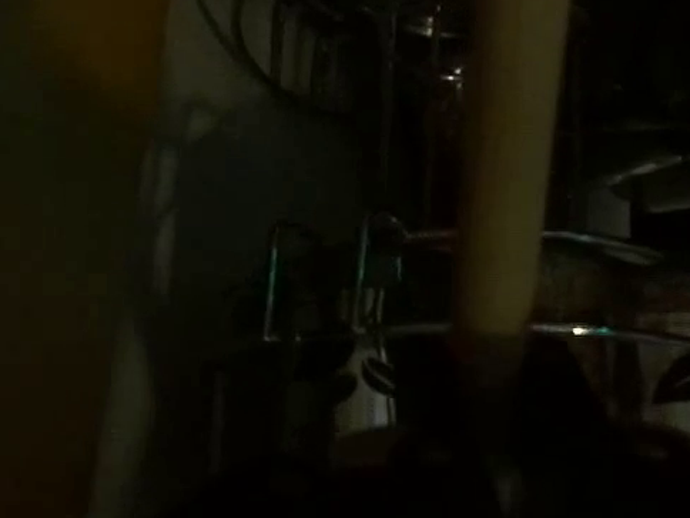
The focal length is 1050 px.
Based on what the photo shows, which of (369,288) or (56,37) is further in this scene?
(369,288)

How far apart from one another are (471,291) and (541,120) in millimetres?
27

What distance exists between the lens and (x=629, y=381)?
26.5 centimetres

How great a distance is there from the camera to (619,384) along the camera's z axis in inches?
10.39

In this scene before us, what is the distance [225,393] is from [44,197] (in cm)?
12.9

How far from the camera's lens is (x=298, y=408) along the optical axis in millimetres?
273

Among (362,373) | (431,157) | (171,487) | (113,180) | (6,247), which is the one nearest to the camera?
(6,247)

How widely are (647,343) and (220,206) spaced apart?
172 millimetres

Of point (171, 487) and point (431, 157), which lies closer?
point (171, 487)

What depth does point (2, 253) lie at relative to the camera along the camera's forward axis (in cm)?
17.5

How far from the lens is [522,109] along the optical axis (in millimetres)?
131

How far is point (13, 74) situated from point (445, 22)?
0.243 m

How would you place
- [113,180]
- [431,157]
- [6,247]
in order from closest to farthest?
[6,247]
[113,180]
[431,157]

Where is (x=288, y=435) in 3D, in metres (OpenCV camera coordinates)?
(-0.015, 0.046, 0.273)

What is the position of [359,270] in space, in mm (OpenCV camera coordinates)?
(4, 3, 270)

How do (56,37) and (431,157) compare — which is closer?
(56,37)

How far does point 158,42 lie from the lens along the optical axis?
0.208 m

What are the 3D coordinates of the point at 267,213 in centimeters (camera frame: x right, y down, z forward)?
(-3.0, -1.8, 40.5)

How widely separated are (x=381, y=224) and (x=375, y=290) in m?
0.020

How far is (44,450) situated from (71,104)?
0.062 m

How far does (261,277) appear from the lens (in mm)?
293

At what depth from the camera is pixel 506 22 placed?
12.5 cm

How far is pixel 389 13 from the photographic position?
38.8cm
